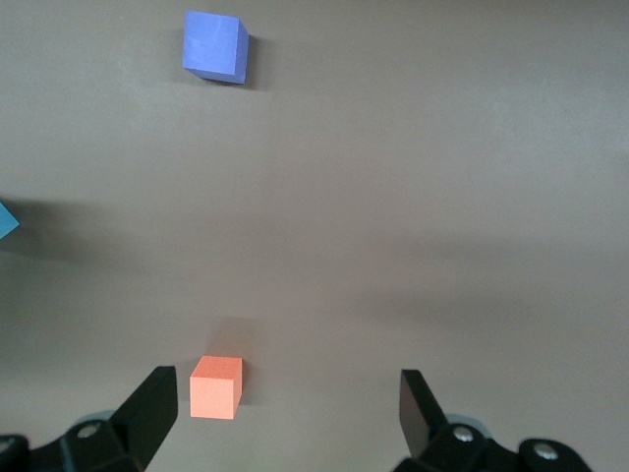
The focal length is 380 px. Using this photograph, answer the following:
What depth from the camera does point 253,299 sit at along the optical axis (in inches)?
21.86

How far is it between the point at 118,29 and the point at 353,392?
601mm

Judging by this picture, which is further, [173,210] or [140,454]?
[173,210]

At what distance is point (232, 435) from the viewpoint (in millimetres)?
606

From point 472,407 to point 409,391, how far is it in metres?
0.550

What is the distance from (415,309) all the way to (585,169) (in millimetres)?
301

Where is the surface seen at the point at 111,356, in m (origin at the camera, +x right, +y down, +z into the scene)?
(-0.313, 0.181, 0.576)

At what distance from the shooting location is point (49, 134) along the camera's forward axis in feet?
1.653

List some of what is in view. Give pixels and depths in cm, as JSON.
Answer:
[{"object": "purple block", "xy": [214, 46], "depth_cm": 42.4}, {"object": "orange block", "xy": [217, 386], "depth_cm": 52.2}]

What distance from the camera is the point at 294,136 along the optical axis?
0.505 m

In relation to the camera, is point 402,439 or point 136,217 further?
point 402,439

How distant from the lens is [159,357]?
22.67 inches

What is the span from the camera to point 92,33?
0.477 meters

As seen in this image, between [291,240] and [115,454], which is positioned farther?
[291,240]

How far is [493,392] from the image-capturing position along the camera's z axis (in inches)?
23.17

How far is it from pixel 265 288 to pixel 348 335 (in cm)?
14.2

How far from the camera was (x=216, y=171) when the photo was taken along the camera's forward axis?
1.690 feet

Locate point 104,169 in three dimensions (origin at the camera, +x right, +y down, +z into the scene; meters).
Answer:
(-0.289, -0.093, 0.514)
